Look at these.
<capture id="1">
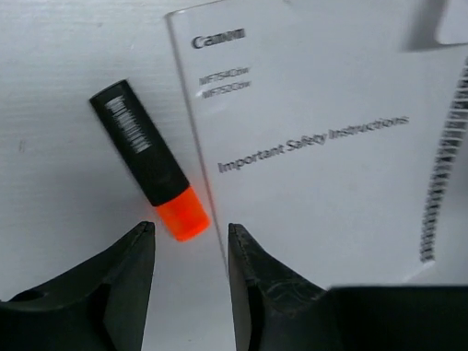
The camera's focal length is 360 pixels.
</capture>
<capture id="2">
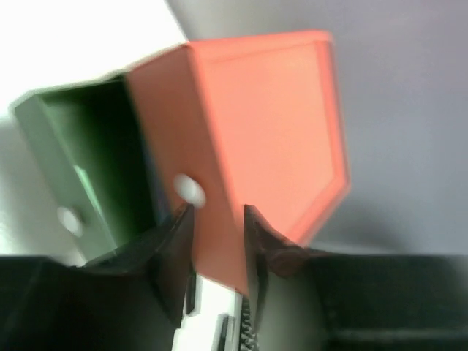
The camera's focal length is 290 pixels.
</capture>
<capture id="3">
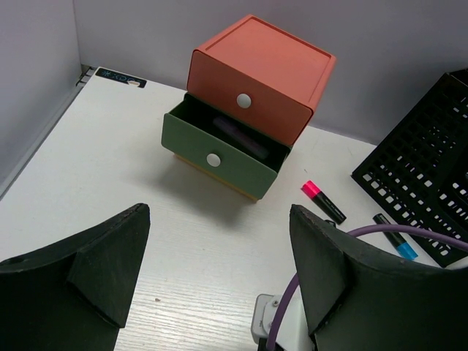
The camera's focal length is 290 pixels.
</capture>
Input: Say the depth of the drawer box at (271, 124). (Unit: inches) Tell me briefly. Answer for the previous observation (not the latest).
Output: 9.5 in, roughly.
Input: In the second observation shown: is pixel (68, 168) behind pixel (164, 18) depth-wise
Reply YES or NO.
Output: NO.
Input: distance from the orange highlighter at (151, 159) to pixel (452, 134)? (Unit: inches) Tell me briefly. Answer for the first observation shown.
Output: Close to 8.3 in.
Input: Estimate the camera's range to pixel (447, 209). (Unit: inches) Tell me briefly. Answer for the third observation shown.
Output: Depth: 21.9 in.
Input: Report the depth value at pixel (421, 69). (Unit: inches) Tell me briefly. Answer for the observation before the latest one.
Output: It's roughly 13.2 in from the lens.
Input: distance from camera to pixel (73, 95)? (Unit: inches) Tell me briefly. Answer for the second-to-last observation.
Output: Around 7.9 in.
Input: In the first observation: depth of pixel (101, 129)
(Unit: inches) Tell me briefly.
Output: Roughly 8.0 in.
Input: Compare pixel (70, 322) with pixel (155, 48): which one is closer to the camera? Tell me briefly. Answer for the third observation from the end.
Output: The nearer one is pixel (70, 322).
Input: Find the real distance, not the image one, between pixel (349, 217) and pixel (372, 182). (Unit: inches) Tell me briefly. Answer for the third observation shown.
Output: The distance is about 4.4 in.
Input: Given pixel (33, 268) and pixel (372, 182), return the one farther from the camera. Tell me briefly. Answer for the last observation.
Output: Pixel (372, 182) is more distant.
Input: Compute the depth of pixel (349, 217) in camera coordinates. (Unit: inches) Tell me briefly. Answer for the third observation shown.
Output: It's about 23.1 in away.
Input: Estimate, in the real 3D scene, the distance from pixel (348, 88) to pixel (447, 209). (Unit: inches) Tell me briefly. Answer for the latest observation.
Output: Estimated: 13.2 in.
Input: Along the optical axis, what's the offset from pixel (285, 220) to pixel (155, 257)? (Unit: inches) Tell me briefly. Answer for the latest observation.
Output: Roughly -4.4 in.
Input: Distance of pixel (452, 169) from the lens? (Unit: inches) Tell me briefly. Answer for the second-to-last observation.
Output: That's 16.0 in.
